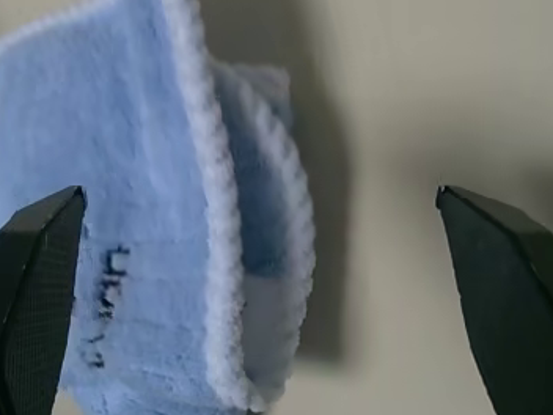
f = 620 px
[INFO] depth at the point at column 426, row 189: 17.8cm
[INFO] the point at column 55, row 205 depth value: 11.3cm
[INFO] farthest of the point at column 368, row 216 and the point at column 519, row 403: The point at column 368, row 216
